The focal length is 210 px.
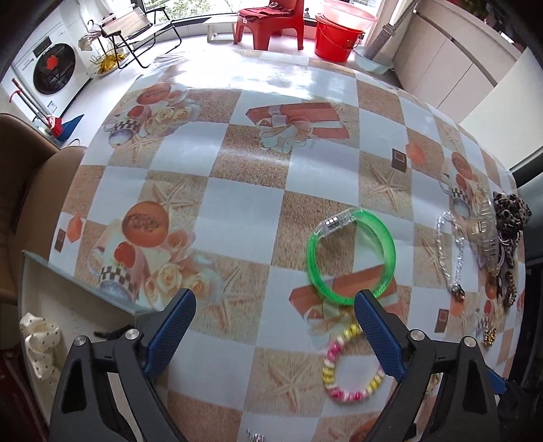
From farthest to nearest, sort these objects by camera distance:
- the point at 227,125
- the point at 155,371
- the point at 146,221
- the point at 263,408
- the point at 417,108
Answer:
the point at 417,108 → the point at 227,125 → the point at 146,221 → the point at 263,408 → the point at 155,371

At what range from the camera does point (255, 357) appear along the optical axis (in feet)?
0.45

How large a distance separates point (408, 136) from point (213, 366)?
30.9cm

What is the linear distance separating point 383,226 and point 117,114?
33.9 cm

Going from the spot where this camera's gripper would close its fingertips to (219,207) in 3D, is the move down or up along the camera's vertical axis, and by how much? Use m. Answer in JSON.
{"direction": "up", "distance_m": 0.055}

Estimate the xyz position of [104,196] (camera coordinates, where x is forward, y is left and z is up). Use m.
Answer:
(0.161, 0.174, 0.037)

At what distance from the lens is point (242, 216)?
0.17 metres

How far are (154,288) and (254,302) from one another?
83mm

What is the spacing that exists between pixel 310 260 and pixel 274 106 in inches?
6.25

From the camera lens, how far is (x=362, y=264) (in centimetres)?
16.1

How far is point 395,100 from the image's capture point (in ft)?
0.68

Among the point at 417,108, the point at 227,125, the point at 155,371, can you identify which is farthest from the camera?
the point at 417,108

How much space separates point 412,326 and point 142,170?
0.975 feet

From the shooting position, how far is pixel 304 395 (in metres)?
0.13

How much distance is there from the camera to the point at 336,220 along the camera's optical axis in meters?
0.17

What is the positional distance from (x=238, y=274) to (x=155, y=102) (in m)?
0.23

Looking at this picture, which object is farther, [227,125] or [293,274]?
[227,125]

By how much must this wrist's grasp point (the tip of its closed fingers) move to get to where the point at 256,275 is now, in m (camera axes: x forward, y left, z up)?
(0.024, 0.013, 0.003)

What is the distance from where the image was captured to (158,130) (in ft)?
0.59

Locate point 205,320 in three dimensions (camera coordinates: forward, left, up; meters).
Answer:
(0.143, 0.052, -0.067)

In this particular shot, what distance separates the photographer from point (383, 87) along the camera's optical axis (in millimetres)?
211

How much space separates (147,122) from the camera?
7.21 inches

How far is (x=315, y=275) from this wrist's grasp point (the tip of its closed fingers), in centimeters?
3.8

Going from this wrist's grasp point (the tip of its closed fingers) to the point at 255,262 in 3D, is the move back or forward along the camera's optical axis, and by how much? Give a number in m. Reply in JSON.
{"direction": "forward", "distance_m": 0.026}

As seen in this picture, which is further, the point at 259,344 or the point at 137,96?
the point at 137,96

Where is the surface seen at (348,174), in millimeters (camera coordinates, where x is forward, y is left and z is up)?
(179, -69, 53)

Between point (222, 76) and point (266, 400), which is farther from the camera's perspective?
point (222, 76)
